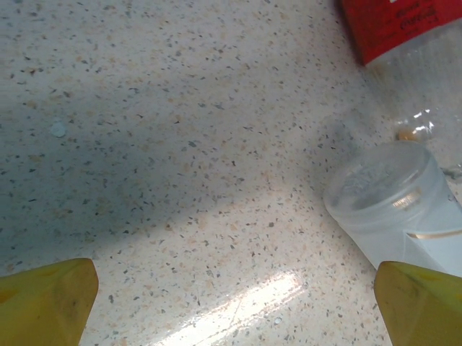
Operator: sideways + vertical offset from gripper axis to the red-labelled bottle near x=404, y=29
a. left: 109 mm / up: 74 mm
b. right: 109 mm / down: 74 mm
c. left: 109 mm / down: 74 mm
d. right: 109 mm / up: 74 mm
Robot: d
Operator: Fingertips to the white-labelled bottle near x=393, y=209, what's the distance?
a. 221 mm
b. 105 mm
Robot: b
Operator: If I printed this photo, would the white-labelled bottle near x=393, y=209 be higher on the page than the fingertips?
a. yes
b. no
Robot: a
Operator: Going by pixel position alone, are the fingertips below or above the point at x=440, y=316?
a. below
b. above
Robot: b
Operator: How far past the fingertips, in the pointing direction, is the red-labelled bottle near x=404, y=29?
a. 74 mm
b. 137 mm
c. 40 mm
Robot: b
